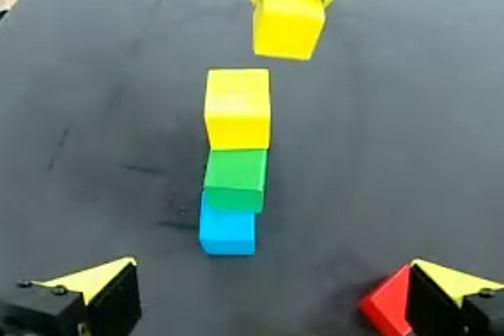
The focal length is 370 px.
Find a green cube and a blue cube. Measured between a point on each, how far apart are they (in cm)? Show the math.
Green cube: at (237, 174), depth ≈ 18.9 cm
Blue cube: at (225, 229), depth ≈ 20.0 cm
Gap in the image plane ≈ 3.3 cm
Depth gap = 20.0 - 18.9 = 1.1 cm
Total distance = √(gap in the image plane² + depth gap²) = √(3.3² + 1.1²) = 3.5 cm
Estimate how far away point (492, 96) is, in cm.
30.0
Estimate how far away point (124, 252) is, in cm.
22.0
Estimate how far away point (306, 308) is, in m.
0.20
